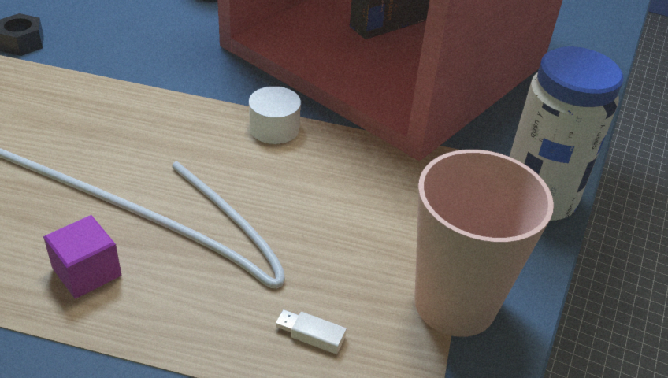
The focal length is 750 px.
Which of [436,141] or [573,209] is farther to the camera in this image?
[436,141]

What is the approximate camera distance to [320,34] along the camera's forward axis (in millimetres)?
739

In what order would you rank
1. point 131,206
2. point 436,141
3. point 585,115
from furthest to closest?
point 436,141 > point 131,206 > point 585,115

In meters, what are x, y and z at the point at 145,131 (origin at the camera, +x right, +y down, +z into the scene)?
(-0.160, -0.048, 0.636)

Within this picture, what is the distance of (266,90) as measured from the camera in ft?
2.109

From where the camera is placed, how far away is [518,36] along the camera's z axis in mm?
665

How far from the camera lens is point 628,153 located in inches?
73.18

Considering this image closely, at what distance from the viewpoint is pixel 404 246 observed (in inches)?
21.98

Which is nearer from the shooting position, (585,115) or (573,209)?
(585,115)

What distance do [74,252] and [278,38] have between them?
1.067 ft

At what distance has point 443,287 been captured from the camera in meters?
0.467

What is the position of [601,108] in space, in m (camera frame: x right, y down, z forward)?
(0.184, -0.056, 0.517)

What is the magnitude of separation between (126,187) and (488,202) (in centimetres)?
27.8

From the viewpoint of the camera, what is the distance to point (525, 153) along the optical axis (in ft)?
1.830

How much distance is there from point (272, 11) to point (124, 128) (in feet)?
0.679

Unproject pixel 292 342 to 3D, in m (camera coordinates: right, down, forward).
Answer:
(-0.027, 0.100, 0.488)

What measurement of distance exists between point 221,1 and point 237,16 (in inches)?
0.80

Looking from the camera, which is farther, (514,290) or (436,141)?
(436,141)

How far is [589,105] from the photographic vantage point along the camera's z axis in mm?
511

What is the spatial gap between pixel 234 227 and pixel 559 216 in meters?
0.250

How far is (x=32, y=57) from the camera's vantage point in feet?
2.322

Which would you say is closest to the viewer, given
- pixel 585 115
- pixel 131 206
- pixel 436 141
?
pixel 585 115

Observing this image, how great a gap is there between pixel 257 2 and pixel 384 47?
130 mm
